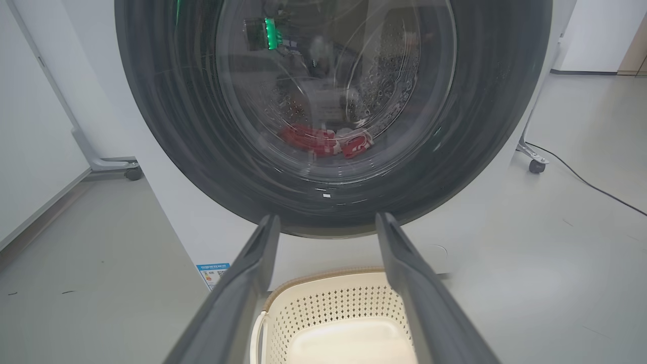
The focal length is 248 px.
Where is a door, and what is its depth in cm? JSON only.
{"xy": [167, 127], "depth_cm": 26.6}
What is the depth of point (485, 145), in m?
0.31
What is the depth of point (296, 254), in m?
0.44
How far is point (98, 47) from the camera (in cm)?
22.9
